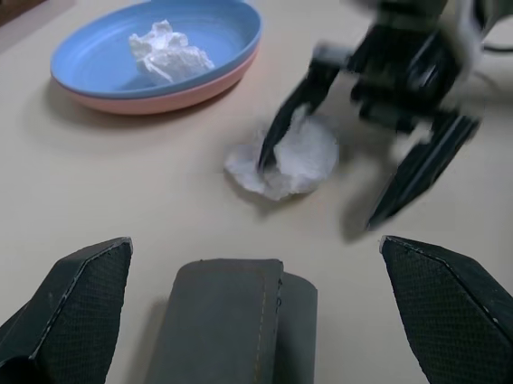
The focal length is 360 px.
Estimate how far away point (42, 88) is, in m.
0.353
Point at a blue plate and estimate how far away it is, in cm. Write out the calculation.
Position in the image: (93, 62)
Edges: (51, 69), (261, 27)
Apparent size = √((261 − 51)² + (69 − 27)²) = 214 px
Actual size ≈ 19.1 cm
Depth = focal length × actual size ÷ apparent size = 360 × 19.1 ÷ 214 = 32.1 cm
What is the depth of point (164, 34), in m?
0.289
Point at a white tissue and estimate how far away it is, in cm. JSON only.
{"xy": [164, 54], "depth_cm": 27.4}
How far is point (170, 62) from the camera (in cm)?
27.4
